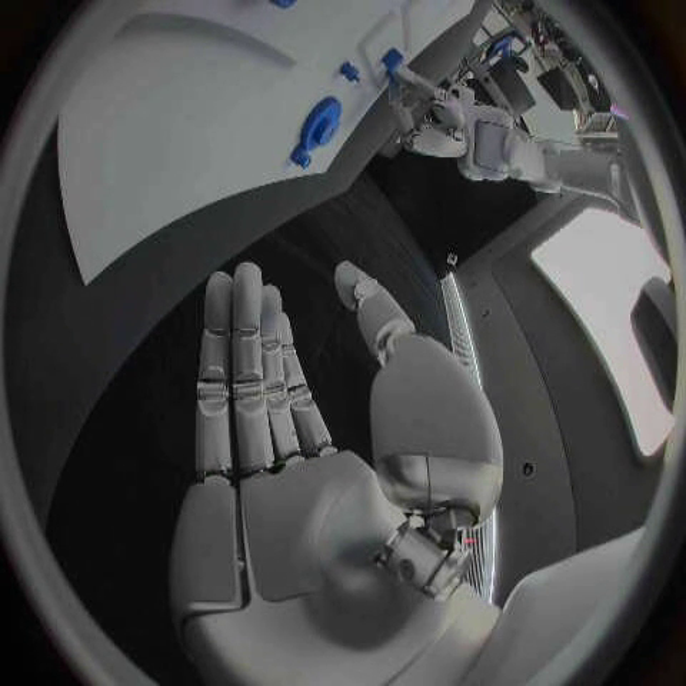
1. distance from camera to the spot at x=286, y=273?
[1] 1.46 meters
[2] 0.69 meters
[2]
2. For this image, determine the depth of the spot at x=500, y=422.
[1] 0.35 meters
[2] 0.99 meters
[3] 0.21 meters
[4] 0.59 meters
[2]
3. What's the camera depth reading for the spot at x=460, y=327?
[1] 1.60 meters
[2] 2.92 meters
[1]
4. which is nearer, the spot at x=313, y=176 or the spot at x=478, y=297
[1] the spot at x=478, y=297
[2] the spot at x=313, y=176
[2]
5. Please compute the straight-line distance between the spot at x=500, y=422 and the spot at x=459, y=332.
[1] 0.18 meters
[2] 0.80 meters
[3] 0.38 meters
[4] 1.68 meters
[2]
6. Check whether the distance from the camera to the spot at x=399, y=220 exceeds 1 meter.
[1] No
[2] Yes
[2]
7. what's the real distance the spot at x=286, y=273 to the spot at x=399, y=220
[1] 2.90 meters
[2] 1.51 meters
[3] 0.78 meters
[2]
